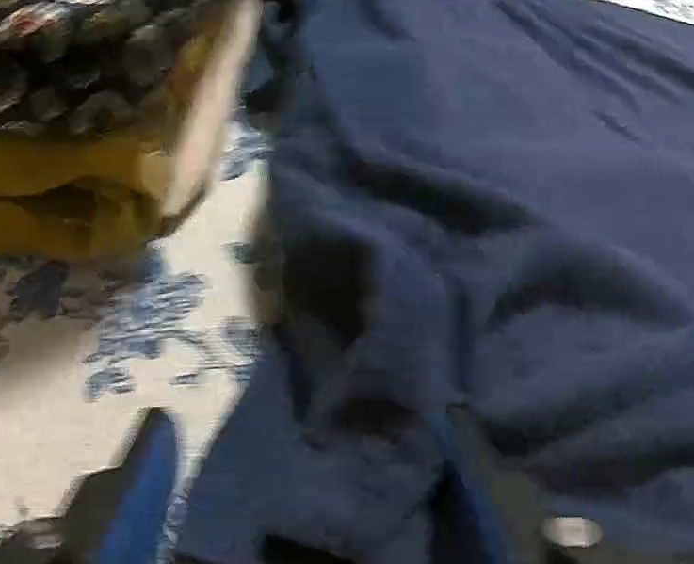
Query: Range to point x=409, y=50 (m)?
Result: 0.191 metres.
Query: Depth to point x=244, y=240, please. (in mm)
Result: 164 millimetres.
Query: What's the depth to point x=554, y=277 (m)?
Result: 0.137 metres.
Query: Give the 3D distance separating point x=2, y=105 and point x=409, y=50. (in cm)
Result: 13.6 centimetres.
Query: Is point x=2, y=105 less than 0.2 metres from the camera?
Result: Yes.
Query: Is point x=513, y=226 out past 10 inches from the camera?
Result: No.
